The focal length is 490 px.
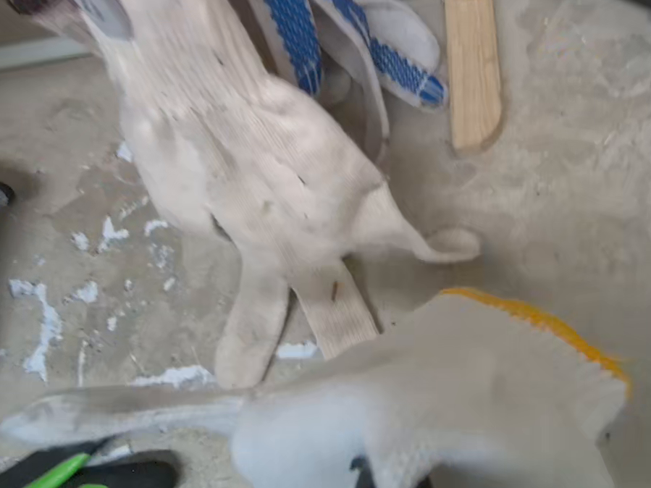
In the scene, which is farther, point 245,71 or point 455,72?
point 455,72

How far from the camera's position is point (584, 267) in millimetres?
234

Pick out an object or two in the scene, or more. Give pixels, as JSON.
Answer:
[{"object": "white glove", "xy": [447, 402]}]

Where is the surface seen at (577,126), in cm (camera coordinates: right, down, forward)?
(14.3, -6.2, 25.5)

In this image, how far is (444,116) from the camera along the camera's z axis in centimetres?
28.2

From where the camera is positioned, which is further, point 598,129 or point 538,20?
point 538,20

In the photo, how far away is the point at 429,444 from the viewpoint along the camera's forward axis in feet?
0.317

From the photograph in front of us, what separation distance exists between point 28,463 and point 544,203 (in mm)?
303

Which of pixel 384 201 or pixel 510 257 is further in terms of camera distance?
pixel 510 257

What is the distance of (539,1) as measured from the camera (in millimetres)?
285

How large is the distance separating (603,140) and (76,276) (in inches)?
12.77

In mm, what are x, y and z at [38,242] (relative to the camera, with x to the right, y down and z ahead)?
(-184, -3, 348)

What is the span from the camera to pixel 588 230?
0.782 ft

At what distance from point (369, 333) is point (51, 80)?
0.313m

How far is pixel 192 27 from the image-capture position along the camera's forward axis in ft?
0.553

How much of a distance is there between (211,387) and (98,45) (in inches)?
6.59

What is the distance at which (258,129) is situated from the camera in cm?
19.6

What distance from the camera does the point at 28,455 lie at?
0.955ft
